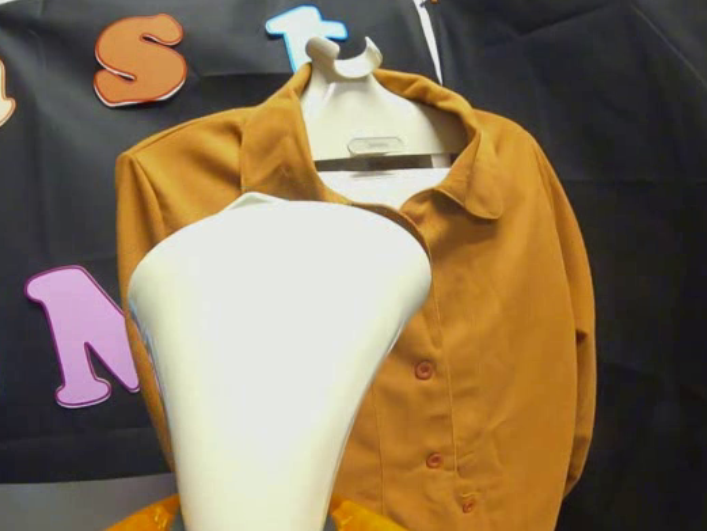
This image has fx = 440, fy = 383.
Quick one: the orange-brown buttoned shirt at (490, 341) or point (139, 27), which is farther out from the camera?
I'd go with point (139, 27).
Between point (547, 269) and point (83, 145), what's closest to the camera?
Point (547, 269), by the look of it.
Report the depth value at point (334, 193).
Roughly 12.6 inches from the viewpoint.
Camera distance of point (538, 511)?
15.0 inches, roughly.
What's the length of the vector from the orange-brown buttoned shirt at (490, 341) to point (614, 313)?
21.8 inches or so.
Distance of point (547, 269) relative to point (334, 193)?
Around 8.6 inches, point to point.
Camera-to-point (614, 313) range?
Looks like 29.9 inches.
